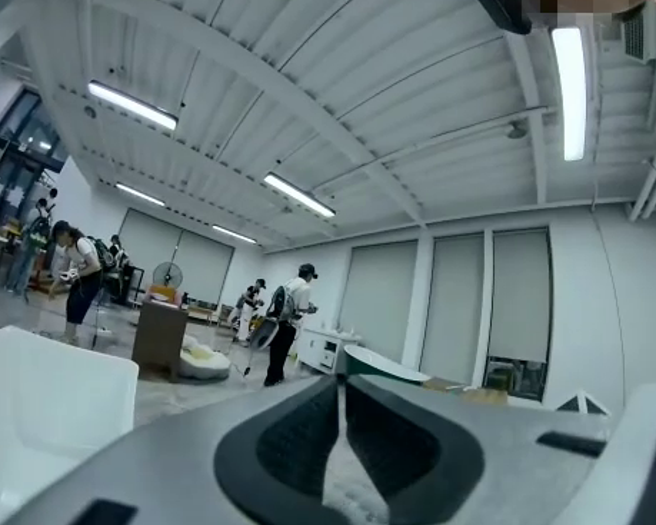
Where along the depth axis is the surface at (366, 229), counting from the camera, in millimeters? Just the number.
4107
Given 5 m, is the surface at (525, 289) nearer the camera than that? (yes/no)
yes
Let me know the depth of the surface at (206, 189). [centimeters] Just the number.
403.7
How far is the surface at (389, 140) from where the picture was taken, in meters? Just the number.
2.139
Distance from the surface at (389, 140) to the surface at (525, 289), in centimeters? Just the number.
249.7
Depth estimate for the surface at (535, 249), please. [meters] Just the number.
2.127
